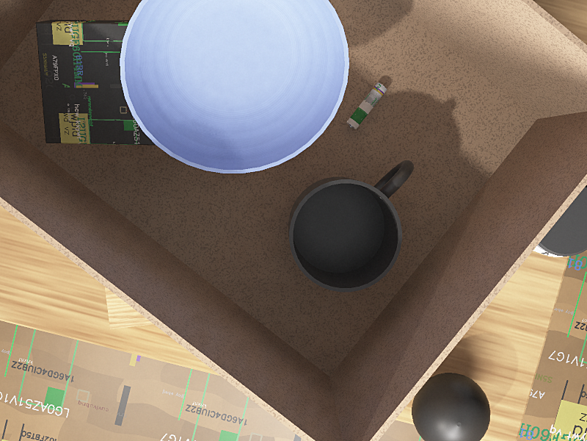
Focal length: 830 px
The ball near 450,409 is how far from the camera?
[A] 356 mm [B] 682 mm
B
I'm wondering how far the battery near 366,106 is from the ball near 450,409.
[A] 554 mm [B] 264 mm
B
Tell me if the mug near 348,230 is nearer to the camera than 300 mm.
[A] Yes [B] No
B
